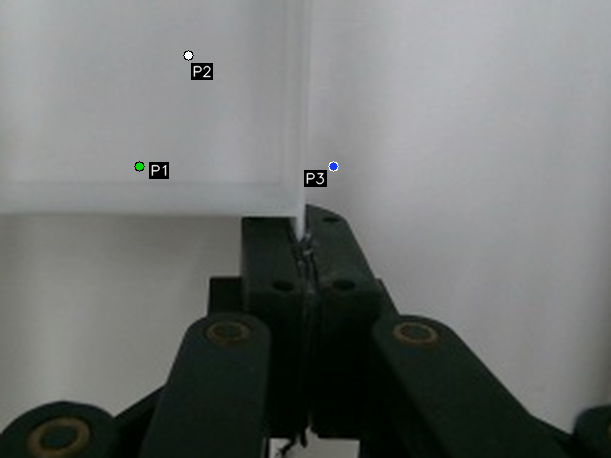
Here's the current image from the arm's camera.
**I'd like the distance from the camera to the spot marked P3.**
168 mm.

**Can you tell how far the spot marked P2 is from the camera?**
161 mm.

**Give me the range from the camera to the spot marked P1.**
164 mm.

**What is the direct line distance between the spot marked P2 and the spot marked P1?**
38 mm.

